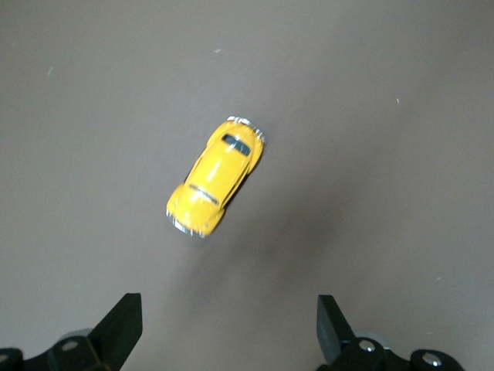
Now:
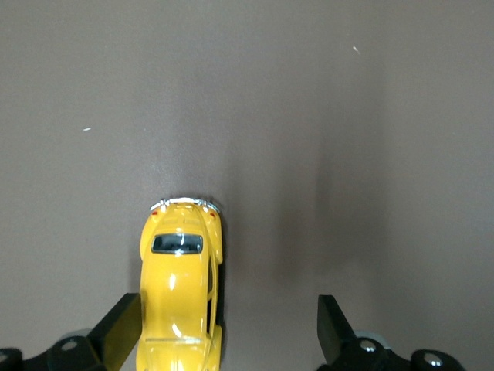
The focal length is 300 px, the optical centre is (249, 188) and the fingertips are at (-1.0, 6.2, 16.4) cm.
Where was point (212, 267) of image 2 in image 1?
[244, 172]
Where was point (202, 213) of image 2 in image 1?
[256, 138]
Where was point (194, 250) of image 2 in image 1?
[242, 154]
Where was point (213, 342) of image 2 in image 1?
[217, 213]
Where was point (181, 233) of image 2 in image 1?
[239, 139]
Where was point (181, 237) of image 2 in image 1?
[239, 142]
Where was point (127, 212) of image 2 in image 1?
[211, 111]
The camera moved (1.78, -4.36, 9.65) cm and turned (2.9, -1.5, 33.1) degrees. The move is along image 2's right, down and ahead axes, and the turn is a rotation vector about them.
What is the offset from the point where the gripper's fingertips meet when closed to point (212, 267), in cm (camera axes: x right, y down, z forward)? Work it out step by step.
Match in image 1: (244, 172)
Lens distortion: small
Without the rotation = (244, 172) rotated by (-2.9, 1.5, -33.1) degrees = (248, 189)
Parallax in y = 189 - 267 = -78 px
Pixels from centre = 189 - 188 = 1 px
Depth = (focal length * move down - pixels from centre * move ahead) / parallax = (300 * (-4.36) - 1 * 9.65) / (-78) = (-1308 - 9.65) / (-78) = -1317.65 / (-78) = 16.9 cm
Right of the camera = (x - centre x) * depth / focal length = (212 - 249) * 16.9 / 300 = -2.1 cm
Down from the camera = (y - centre y) * depth / focal length = (267 - 188) * 16.9 / 300 = 4.5 cm
From the fingertips = (right, down, depth) - fingertips = (-2.1, 4.5, 16.9) - (-1.0, 6.2, 16.4) = (-1.1, -1.7, 0.5) cm
Between the fingers? maybe
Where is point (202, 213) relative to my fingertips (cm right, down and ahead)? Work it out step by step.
Match in image 1: (256, 138)
Lens distortion: small
Without the rotation = (256, 138) rotated by (-2.9, 1.5, -33.1) degrees = (239, 155)
Parallax in y = 155 - 213 = -58 px
Pixels from centre = 155 - 188 = -33 px
Depth = (focal length * move down - pixels from centre * move ahead) / parallax = (300 * (-4.36) - (-33) * 9.65) / (-58) = (-1308 - (-318.45)) / (-58) = -989.55 / (-58) = 17.1 cm
Right of the camera = (x - centre x) * depth / focal length = (202 - 249) * 17.1 / 300 = -2.7 cm
Down from the camera = (y - centre y) * depth / focal length = (213 - 188) * 17.1 / 300 = 1.4 cm
From the fingertips = (right, down, depth) - fingertips = (-2.7, 1.4, 17.1) - (-1.0, 6.2, 16.4) = (-1.7, -4.8, 0.7) cm
Between the fingers? no
